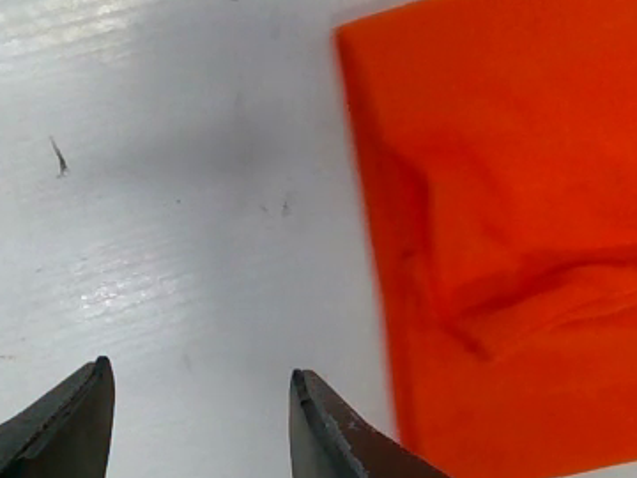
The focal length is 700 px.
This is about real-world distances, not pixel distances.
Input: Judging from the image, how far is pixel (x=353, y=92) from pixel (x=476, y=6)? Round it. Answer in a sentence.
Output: That's roughly 2 in.
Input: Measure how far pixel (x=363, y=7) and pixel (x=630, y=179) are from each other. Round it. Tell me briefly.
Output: ~4 in
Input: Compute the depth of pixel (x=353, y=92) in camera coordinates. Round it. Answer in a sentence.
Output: Its depth is about 9 in.
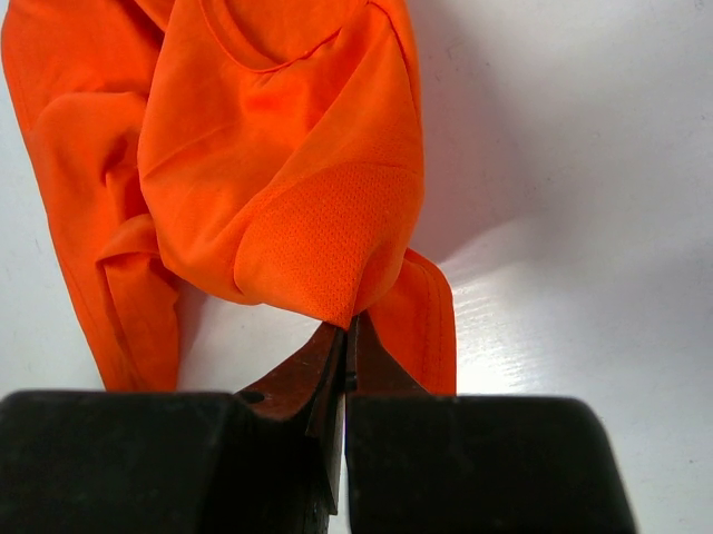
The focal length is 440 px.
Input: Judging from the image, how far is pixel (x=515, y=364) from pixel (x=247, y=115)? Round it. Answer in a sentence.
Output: That's roughly 8 in.
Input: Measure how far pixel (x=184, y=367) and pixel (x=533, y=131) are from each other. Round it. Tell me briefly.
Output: ~12 in
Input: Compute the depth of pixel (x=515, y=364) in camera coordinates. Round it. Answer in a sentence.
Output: Its depth is about 10 in.
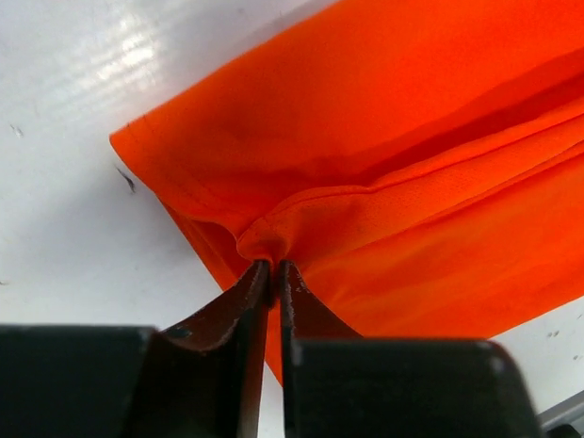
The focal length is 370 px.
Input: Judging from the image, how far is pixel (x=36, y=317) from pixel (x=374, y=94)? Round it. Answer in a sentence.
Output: That's roughly 7 in.
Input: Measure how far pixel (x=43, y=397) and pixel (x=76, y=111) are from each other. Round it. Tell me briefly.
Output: ~5 in
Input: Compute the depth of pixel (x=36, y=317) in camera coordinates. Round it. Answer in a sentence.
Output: Its depth is about 6 in.
